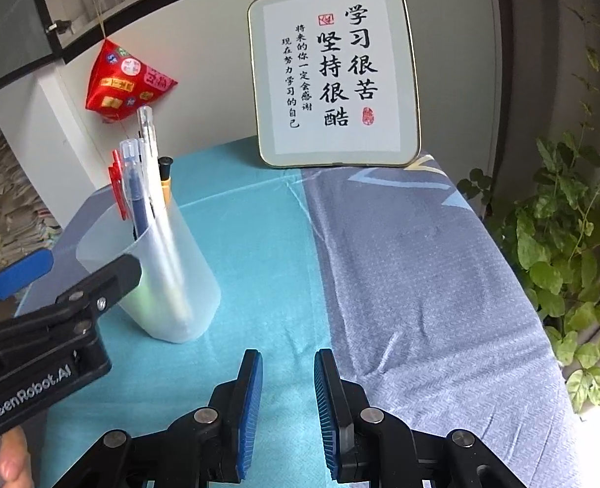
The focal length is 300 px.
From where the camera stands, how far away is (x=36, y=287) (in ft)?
1.031

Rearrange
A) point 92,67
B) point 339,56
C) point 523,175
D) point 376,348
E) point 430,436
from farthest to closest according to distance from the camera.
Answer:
point 523,175
point 92,67
point 339,56
point 376,348
point 430,436

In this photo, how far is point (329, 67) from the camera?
307mm

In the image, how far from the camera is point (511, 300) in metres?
0.176

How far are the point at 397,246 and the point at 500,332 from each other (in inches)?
4.21

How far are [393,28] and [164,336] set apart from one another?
38.0cm

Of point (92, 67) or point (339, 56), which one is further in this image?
point (92, 67)

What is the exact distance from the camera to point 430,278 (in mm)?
208

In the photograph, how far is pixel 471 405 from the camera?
134 mm

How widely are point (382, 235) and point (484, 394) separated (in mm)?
150

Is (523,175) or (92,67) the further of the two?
(523,175)

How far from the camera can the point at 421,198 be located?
0.276 meters

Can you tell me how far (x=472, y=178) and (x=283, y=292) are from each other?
1.681 feet

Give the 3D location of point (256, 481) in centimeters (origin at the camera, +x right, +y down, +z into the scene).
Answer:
(-2.3, 12.8, 12.6)

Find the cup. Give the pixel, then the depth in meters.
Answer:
(178, 288), 0.181 meters

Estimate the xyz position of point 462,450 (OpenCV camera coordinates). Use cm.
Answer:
(4.3, 5.1, 5.6)

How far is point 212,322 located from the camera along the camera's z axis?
217 mm

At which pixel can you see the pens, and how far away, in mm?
[141, 189], 145 mm

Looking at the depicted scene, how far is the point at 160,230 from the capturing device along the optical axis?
0.529 feet
